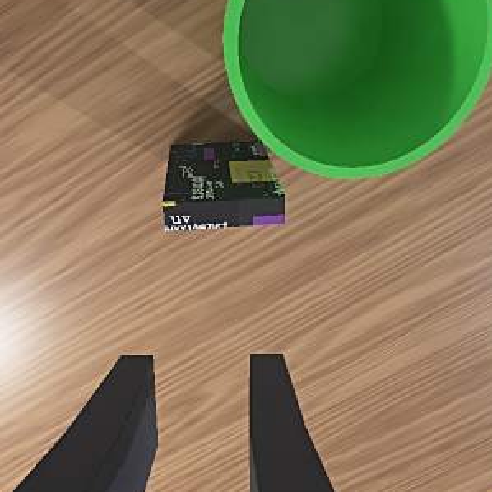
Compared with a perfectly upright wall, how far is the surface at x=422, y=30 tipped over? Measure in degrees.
6
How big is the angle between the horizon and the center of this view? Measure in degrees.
65
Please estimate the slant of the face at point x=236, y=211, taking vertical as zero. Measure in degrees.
90
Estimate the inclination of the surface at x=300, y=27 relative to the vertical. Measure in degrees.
90
